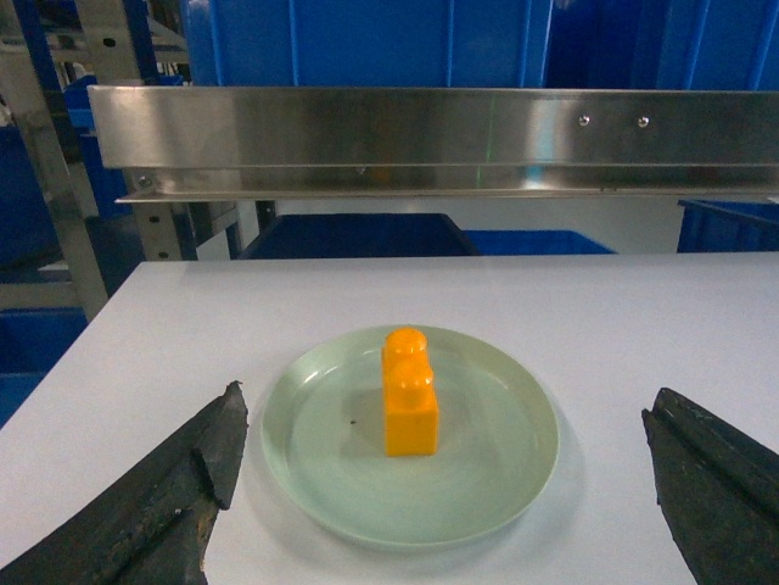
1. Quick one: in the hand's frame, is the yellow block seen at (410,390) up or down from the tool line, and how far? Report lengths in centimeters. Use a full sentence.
The gripper's vertical error to the yellow block seen at (410,390), expressed in its own frame, is 10.9 cm down.
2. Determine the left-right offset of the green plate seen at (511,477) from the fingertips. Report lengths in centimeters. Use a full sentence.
For the fingers to line up with the green plate seen at (511,477), the hand should shift 5.7 cm to the right.
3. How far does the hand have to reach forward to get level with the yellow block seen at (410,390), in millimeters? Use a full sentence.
Measured along the approach axis, the fingertips are short of the yellow block seen at (410,390) by 136 mm.
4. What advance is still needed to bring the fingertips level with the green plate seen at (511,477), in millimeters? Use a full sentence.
The approach depth from the fingertips to the green plate seen at (511,477) is about 115 mm.
